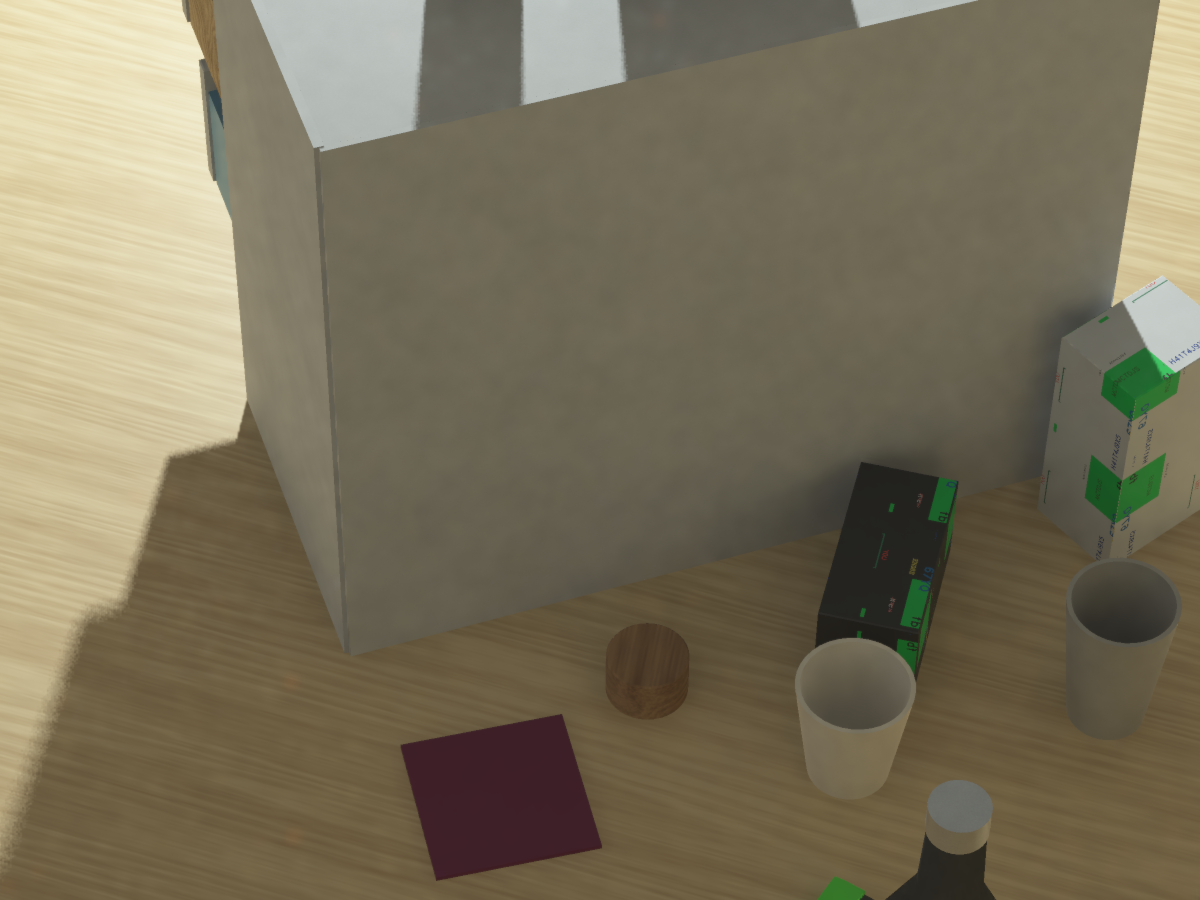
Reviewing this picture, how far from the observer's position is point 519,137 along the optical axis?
85.38 inches

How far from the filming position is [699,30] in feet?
7.192

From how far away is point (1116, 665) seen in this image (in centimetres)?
234.9

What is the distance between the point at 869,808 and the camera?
2381mm

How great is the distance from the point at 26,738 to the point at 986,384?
2.080 ft

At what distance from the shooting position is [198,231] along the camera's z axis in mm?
2697

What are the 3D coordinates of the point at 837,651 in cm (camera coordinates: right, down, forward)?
(14.3, 12.1, 236.7)

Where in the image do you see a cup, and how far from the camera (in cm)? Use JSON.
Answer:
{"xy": [852, 714], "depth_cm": 240.3}

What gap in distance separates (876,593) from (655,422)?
17.1cm

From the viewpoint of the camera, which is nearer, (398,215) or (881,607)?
(398,215)

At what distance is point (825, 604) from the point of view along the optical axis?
239.7cm

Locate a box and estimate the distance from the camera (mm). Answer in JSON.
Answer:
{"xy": [889, 561], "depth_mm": 2420}

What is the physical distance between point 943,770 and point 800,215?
361 millimetres

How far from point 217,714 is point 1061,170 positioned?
0.612 meters

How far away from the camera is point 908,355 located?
2.422 meters

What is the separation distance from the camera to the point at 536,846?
2.356 metres

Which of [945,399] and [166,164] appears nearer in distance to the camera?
[945,399]

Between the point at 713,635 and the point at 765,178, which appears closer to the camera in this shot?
the point at 765,178

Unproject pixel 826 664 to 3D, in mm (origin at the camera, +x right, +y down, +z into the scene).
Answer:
(136, 129, 2370)
